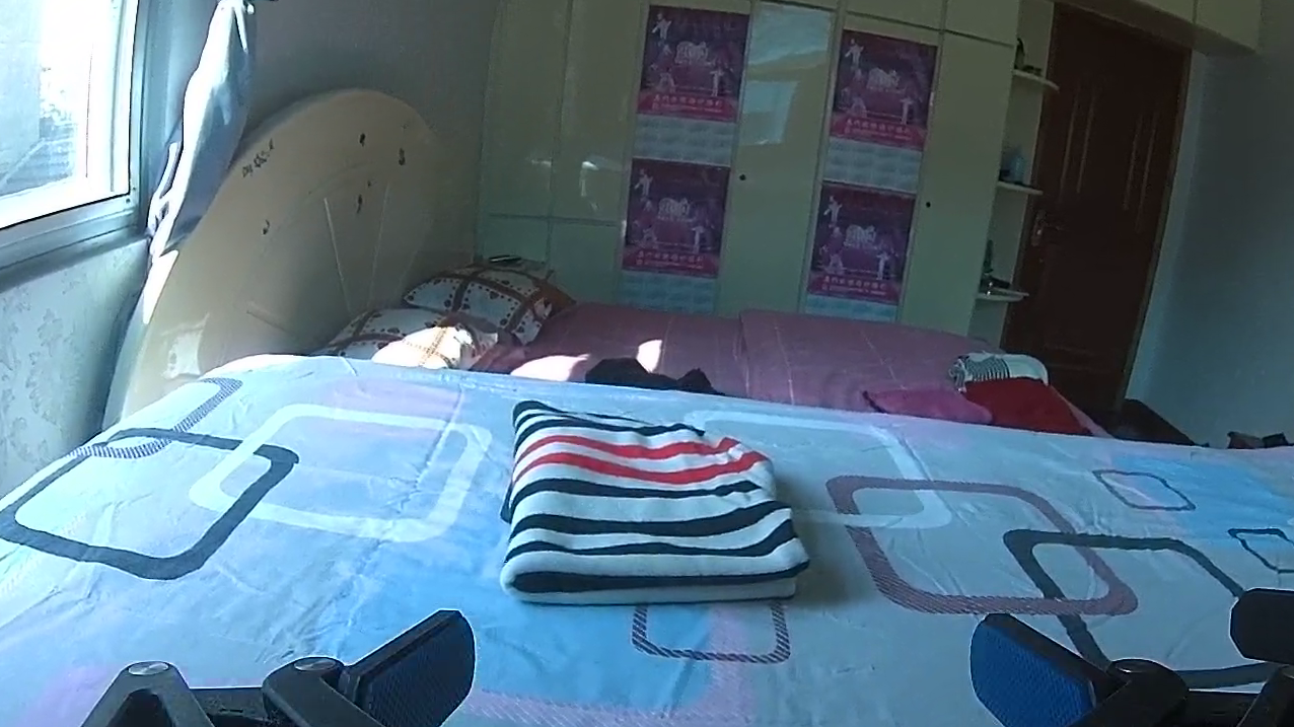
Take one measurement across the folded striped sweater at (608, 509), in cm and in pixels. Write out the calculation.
Actual span ≈ 22.6 cm
Edges: (505, 498), (796, 530)
Span in pixels = √((796 − 505)² + (530 − 498)²) = 293 px
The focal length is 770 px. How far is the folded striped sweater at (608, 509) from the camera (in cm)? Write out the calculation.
Distance from the camera = focal length × actual span ÷ span in pixels = 770 × 22.6 ÷ 293 = 59.4 cm
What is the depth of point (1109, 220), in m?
3.44
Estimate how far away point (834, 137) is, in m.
2.82
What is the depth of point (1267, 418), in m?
2.76
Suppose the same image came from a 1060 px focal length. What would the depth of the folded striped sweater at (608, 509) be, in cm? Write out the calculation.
Distance from the camera = focal length × actual span ÷ span in pixels = 1060 × 22.6 ÷ 293 = 81.8 cm
